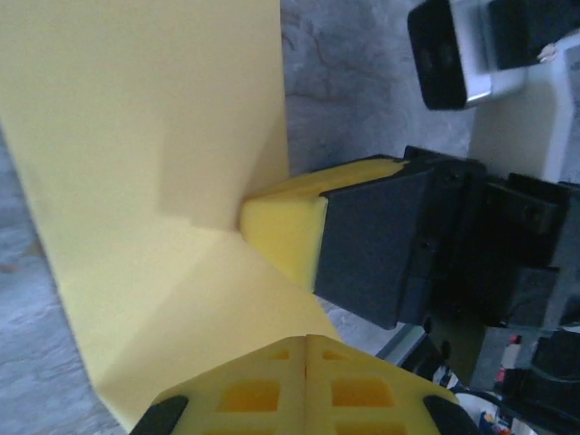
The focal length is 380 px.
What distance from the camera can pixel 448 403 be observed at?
0.061m

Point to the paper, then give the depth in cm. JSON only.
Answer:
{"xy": [149, 129], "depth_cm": 11.7}

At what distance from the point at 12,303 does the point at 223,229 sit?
0.227 feet

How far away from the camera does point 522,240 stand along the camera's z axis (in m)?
0.115

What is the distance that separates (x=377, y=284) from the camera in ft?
0.433

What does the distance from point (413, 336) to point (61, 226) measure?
29.9cm

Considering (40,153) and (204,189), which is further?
(204,189)

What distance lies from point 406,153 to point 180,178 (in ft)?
0.377

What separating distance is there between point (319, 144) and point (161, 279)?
0.092 m

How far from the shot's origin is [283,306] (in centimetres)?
18.6

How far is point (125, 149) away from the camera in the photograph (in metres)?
0.113

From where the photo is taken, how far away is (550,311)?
4.34 inches

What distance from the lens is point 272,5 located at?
13.8 centimetres

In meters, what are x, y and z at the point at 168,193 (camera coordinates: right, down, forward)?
(-0.041, -0.008, 0.127)

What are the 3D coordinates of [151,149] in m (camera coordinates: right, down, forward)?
(-0.043, -0.021, 0.119)

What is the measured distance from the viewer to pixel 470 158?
16.4 cm

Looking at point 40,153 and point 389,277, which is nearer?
point 40,153

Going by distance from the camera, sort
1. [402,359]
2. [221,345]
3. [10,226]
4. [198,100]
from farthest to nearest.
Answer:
[402,359]
[221,345]
[198,100]
[10,226]
